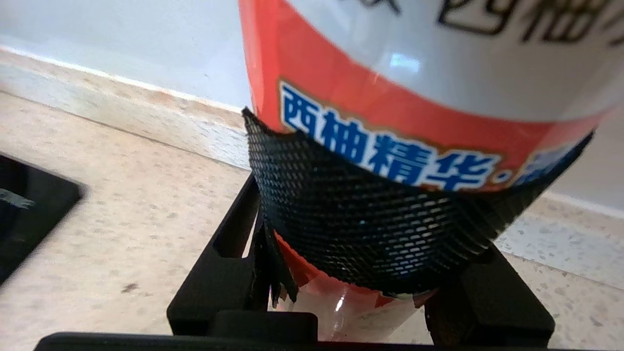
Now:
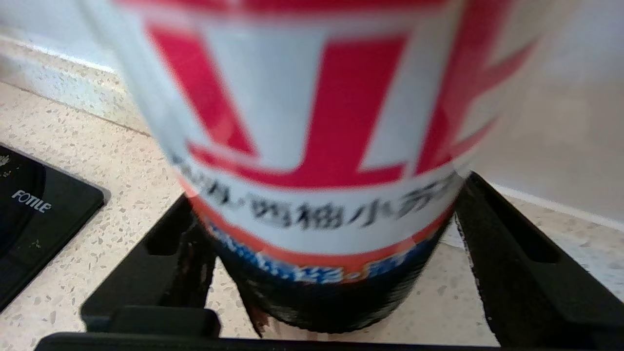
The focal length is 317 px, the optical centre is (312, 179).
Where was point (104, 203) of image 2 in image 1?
[81, 196]
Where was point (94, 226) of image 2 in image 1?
[72, 219]
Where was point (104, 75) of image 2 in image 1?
[75, 73]
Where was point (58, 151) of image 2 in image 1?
[33, 149]
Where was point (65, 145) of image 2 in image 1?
[40, 143]
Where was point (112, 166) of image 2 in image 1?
[88, 161]
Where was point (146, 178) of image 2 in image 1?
[121, 171]
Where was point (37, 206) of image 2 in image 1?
[15, 203]
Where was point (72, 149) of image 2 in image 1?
[47, 146]
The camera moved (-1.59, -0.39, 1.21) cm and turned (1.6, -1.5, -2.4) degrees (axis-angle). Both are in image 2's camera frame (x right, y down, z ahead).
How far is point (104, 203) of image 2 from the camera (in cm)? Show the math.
Match in image 1: (81, 196)
Lens distortion: small
Corrected for the turn = (81, 196) rotated by (-1.6, 1.5, 2.4) degrees = (92, 195)
Disparity in x = 92 - 104 = -12 px
Pixels from centre = 92 - 312 = -220 px
Depth = (focal length · move right - pixels from centre · move ahead) / disparity = (317 · (-1.59) - (-220) · 1.21) / (-12) = (-504.03 - (-266.2)) / (-12) = -237.83 / (-12) = 19.8 cm
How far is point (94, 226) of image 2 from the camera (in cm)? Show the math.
Match in image 1: (72, 219)
Lens distortion: small
Corrected for the turn = (72, 219) rotated by (-1.6, 1.5, 2.4) degrees = (82, 217)
Disparity in x = 82 - 94 = -12 px
Pixels from centre = 82 - 312 = -230 px
Depth = (focal length · move right - pixels from centre · move ahead) / disparity = (317 · (-1.59) - (-230) · 1.21) / (-12) = (-504.03 - (-278.3)) / (-12) = -225.73 / (-12) = 18.8 cm
